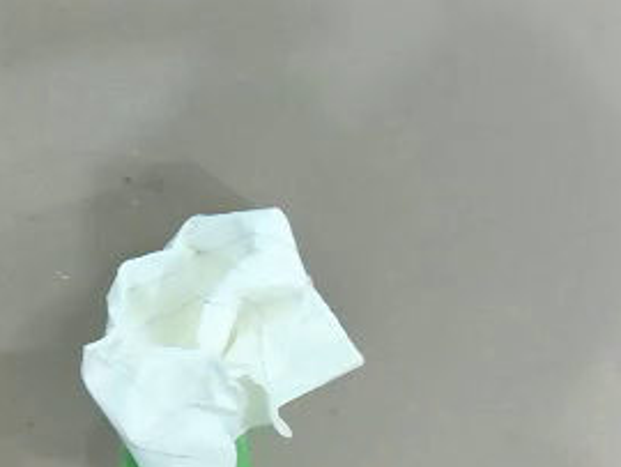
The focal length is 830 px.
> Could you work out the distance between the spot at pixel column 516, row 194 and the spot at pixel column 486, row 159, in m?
Roughly 0.009 m
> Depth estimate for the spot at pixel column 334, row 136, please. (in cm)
Roughly 14.7 cm
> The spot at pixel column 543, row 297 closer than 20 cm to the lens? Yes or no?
Yes
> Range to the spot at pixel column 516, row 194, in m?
Roughly 0.155 m
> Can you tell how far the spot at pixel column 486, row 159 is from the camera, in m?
Roughly 0.152 m
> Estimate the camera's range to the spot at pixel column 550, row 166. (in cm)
Roughly 15.4 cm
